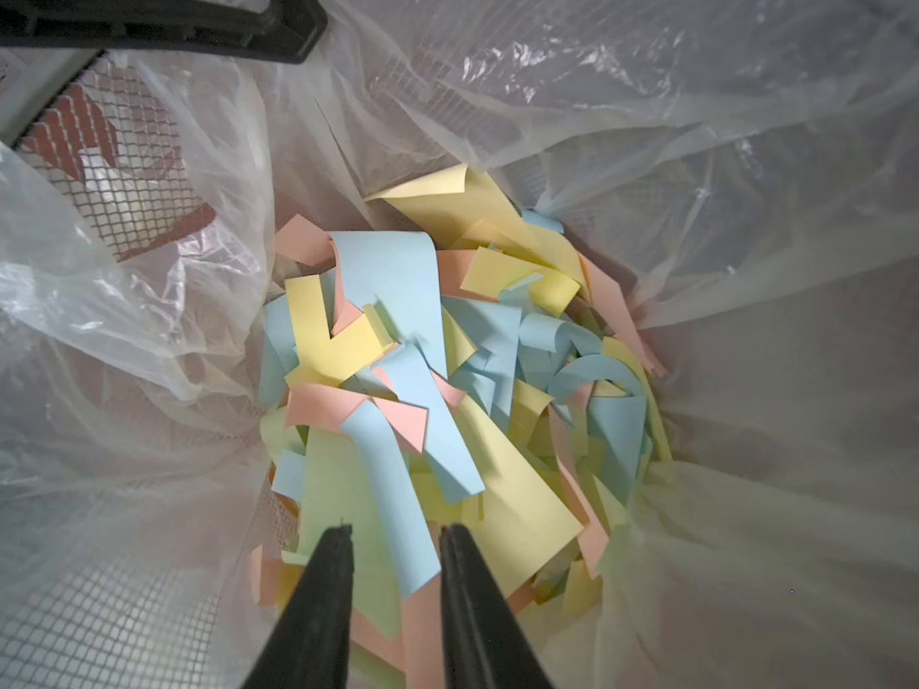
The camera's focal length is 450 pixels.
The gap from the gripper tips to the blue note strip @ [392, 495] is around seventy-three millimetres.
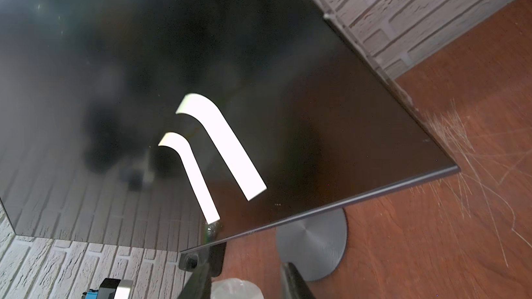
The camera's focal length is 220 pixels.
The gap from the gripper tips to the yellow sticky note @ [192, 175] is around ninety-one millimetres.
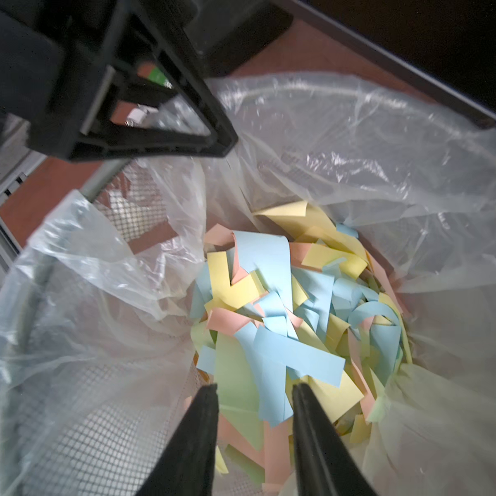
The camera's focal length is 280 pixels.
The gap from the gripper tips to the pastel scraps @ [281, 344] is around one hundred twenty-two millimetres.
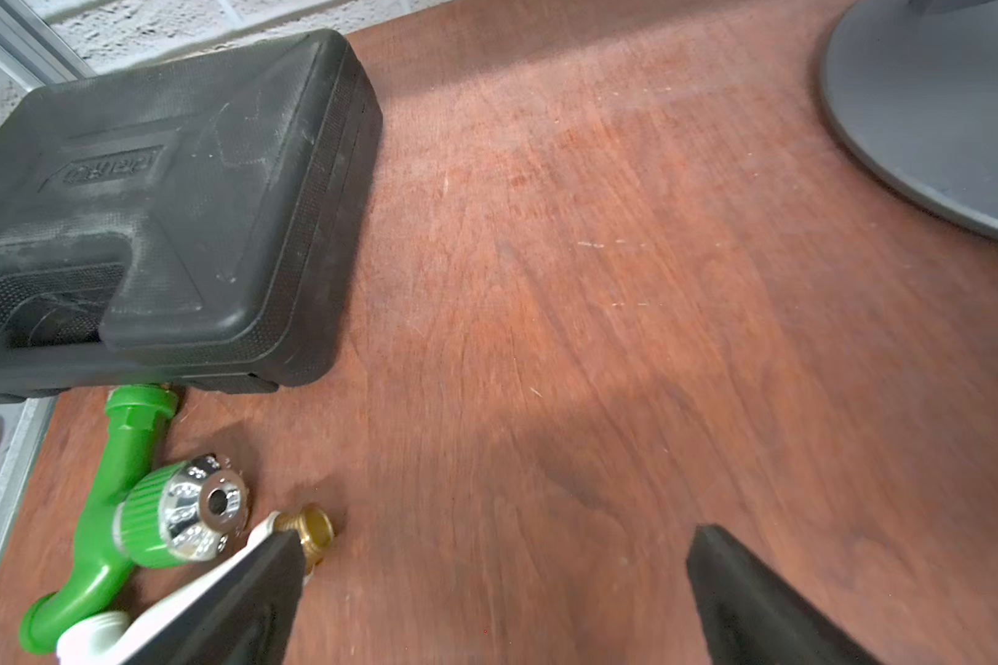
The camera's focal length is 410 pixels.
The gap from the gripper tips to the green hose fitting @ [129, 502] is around one hundred fifty-four millimetres.
